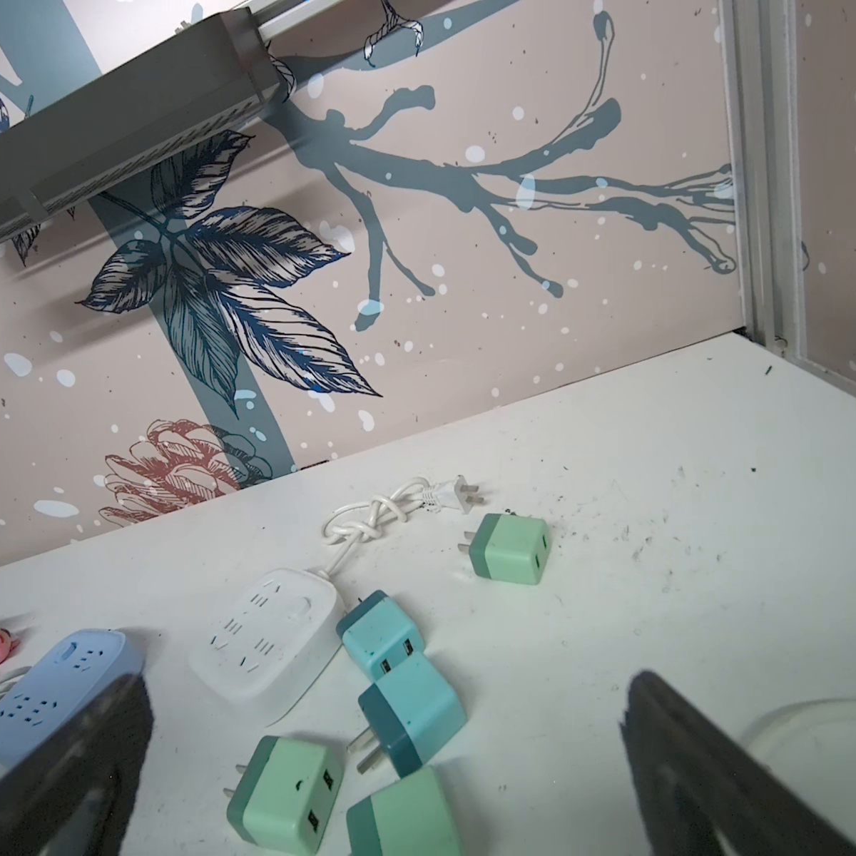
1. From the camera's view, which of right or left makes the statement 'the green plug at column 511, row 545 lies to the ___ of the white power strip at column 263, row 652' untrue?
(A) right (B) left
B
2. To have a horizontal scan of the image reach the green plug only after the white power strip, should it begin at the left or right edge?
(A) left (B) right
A
